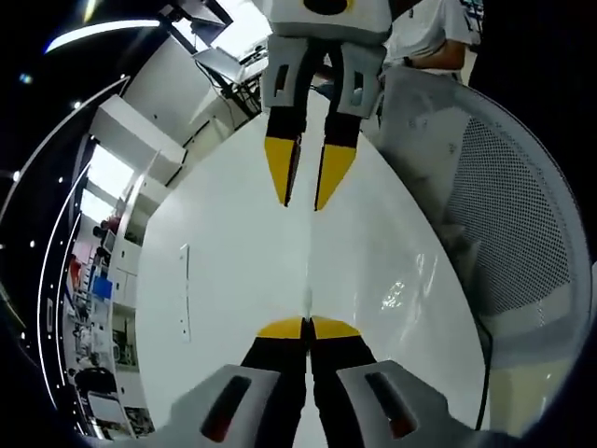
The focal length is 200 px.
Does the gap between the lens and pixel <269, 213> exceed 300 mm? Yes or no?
Yes.
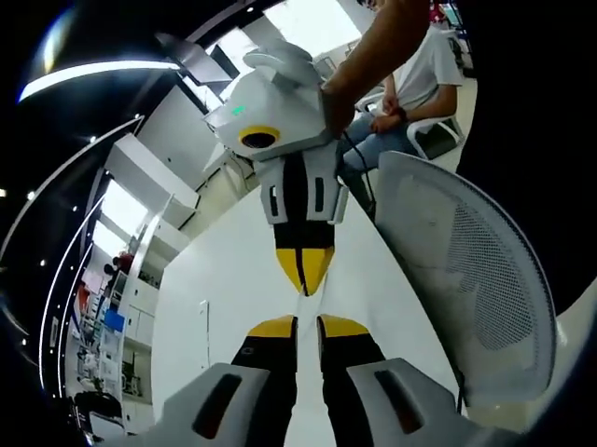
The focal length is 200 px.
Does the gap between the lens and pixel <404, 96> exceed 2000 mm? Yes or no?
No.
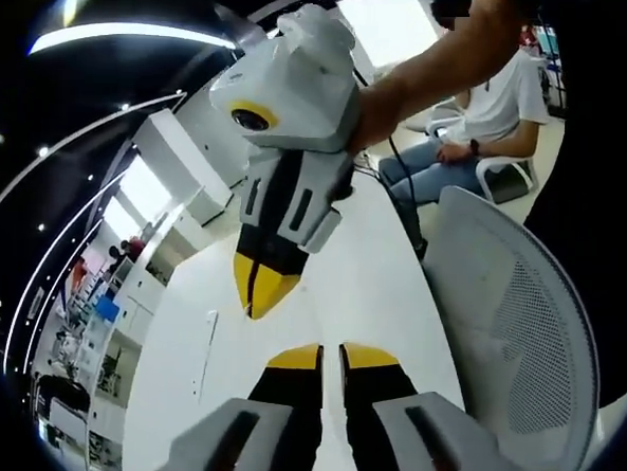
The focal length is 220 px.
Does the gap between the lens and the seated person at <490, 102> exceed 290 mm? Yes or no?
Yes.
